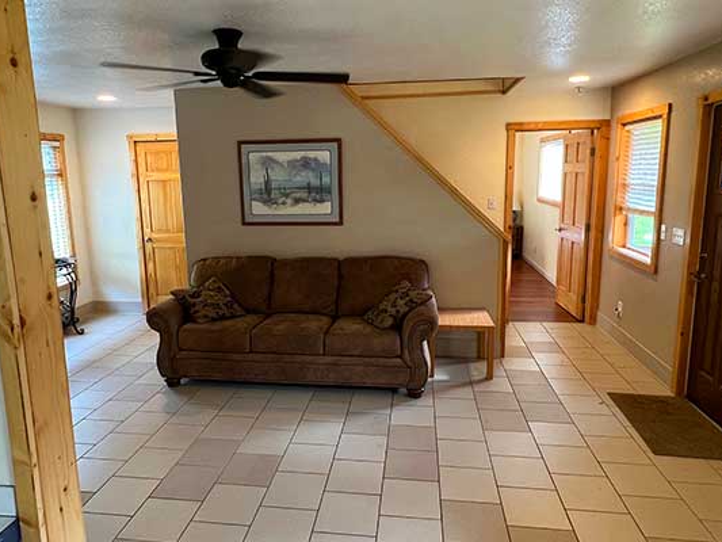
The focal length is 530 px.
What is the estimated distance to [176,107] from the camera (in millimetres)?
4738

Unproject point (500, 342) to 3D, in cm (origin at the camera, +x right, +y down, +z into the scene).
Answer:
(124, 63, 473)

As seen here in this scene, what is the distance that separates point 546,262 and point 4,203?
7874 millimetres

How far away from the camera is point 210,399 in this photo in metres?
3.90

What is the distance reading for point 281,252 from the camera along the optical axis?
4833mm

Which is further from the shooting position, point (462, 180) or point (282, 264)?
point (462, 180)

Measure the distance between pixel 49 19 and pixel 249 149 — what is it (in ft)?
7.26

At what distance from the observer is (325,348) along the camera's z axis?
3.91 meters

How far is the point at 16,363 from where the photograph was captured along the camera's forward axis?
1.19 meters

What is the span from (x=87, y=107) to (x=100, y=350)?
2775mm

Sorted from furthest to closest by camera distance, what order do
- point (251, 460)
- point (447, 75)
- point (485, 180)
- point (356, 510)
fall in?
point (485, 180)
point (447, 75)
point (251, 460)
point (356, 510)

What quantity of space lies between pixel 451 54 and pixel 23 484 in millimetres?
3440

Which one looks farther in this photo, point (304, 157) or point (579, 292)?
point (579, 292)

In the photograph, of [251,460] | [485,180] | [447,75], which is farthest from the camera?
[485,180]

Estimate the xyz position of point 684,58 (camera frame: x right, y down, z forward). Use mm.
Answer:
(2317, -1519, 3851)

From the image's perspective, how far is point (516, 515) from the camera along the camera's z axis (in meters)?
2.53

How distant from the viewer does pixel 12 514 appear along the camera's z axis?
4.08ft

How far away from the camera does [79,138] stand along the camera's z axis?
236 inches

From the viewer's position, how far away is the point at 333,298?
14.7 ft

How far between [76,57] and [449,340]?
3.60 m

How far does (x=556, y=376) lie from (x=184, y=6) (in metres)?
3.66

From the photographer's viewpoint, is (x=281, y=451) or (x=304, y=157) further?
(x=304, y=157)

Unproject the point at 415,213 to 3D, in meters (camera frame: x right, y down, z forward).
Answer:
(0.48, -0.51, 4.67)
